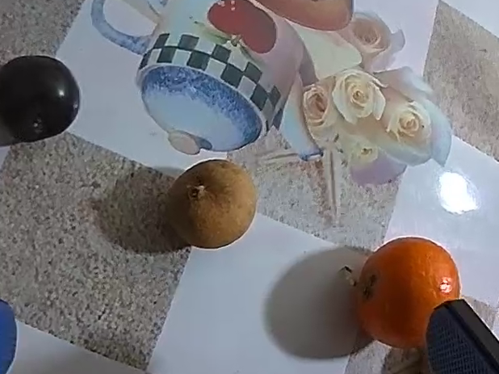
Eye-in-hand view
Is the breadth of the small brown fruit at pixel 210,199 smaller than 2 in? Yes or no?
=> yes
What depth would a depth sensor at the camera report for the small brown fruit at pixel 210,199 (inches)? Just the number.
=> 5.5
